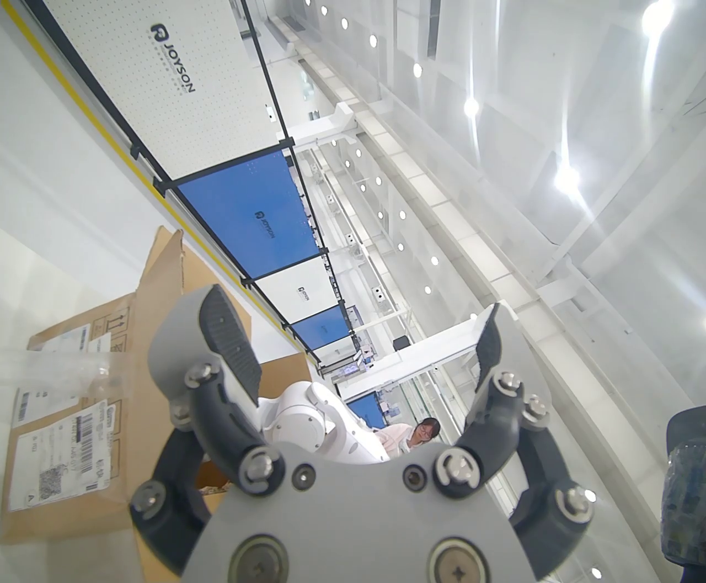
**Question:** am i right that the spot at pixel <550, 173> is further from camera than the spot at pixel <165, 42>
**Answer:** yes

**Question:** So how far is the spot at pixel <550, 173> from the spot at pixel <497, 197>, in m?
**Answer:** 1.74 m

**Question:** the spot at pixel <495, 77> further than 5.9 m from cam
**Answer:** yes

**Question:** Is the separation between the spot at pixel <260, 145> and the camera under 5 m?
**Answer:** yes

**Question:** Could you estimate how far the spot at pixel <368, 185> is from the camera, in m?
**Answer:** 12.28 m

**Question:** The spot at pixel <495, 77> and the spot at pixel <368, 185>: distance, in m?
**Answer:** 6.22 m

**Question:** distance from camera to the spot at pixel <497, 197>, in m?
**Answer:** 8.80 m

